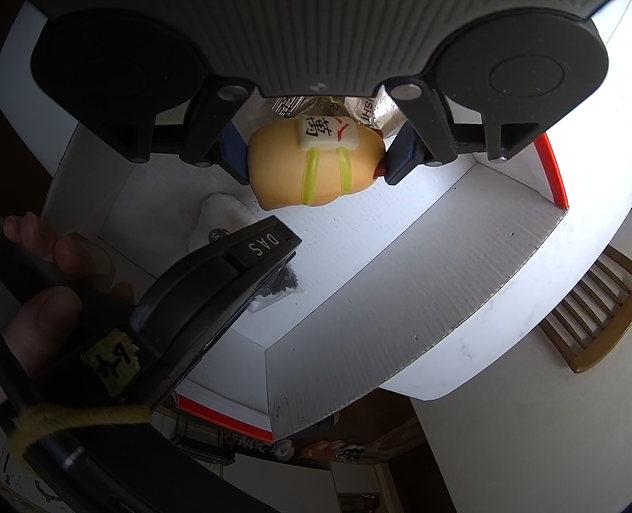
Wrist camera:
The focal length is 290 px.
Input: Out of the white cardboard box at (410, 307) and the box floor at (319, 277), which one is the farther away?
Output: the box floor
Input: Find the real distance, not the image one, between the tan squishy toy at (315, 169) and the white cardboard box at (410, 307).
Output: 12.2 centimeters
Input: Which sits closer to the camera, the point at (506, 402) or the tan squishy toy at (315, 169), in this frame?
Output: the tan squishy toy at (315, 169)
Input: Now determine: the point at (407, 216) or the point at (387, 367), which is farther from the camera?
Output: the point at (407, 216)
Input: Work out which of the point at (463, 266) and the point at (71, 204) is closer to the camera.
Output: the point at (71, 204)
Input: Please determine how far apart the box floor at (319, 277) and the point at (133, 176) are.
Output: 17.8 centimeters
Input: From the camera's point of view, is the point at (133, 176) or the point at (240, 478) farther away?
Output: the point at (240, 478)
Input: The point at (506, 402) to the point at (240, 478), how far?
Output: 156.4 centimeters
